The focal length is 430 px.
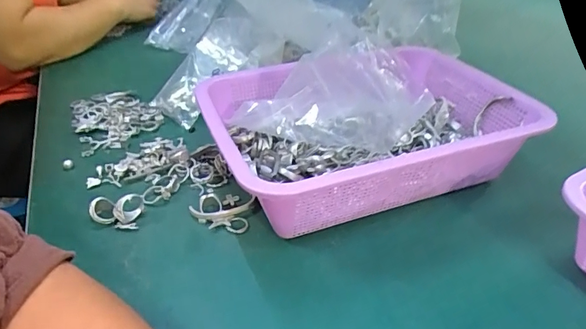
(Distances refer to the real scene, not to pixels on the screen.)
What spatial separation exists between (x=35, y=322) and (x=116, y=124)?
0.343m

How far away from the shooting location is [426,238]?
38.2cm

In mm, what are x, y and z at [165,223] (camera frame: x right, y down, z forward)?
(-118, 54, 394)

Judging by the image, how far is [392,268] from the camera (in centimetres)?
34.8

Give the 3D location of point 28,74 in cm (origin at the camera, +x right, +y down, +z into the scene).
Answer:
(-46.4, -15.7, 74.6)

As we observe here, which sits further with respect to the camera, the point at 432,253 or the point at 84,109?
the point at 84,109

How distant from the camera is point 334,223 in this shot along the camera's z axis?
0.378 m

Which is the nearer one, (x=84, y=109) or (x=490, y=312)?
(x=490, y=312)

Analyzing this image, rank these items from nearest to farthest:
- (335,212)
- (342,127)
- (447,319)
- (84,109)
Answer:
(447,319)
(335,212)
(342,127)
(84,109)

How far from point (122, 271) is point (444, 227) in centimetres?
28.3

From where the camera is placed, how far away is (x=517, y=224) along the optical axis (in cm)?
39.5

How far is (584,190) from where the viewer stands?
1.047 feet

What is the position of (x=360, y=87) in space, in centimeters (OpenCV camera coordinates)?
(6.7, -7.6, 41.9)

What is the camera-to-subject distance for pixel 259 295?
32.5 centimetres

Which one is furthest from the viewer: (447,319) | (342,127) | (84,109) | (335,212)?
(84,109)

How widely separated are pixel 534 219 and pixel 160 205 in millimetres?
357

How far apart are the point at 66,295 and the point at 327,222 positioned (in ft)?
0.679

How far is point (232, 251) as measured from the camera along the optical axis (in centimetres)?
36.5

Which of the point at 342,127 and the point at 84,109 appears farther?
the point at 84,109

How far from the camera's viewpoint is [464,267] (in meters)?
0.357

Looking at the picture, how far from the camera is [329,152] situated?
40.9cm

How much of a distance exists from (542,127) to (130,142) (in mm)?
430

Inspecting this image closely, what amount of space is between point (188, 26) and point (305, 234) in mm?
664
